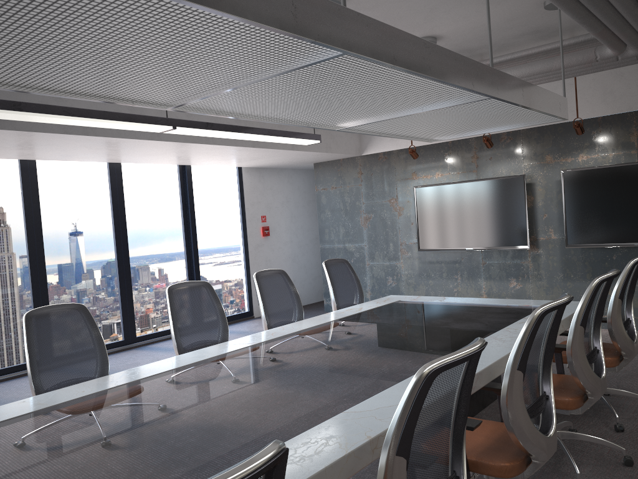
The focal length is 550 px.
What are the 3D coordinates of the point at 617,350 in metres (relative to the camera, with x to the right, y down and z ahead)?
(2.09, 0.78, 3.87)

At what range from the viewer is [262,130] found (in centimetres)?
560

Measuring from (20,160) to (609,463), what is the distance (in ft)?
22.0

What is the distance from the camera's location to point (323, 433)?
2.13 metres

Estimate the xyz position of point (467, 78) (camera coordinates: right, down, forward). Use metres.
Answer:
(0.90, -0.97, 3.34)

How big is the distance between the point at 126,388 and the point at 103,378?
1.09 ft

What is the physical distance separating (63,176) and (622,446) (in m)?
6.64

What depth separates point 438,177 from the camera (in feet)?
26.0

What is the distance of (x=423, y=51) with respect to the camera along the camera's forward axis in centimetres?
293

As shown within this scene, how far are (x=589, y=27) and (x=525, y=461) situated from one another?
309 cm

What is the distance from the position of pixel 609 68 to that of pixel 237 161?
4993 millimetres

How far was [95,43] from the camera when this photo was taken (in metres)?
2.13

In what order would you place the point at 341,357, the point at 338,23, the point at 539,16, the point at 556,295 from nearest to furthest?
the point at 338,23, the point at 341,357, the point at 539,16, the point at 556,295

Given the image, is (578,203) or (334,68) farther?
(578,203)

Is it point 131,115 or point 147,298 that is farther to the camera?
point 147,298

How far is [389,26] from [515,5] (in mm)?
2877

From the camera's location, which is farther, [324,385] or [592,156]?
[592,156]

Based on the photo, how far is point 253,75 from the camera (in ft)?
9.06

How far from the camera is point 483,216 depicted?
741 cm

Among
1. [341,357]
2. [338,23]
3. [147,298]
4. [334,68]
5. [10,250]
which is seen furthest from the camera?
[147,298]

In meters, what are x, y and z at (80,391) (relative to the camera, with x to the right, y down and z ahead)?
(-1.29, 0.82, 2.97)

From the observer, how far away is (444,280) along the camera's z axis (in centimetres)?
799

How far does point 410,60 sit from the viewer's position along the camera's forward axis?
282 centimetres
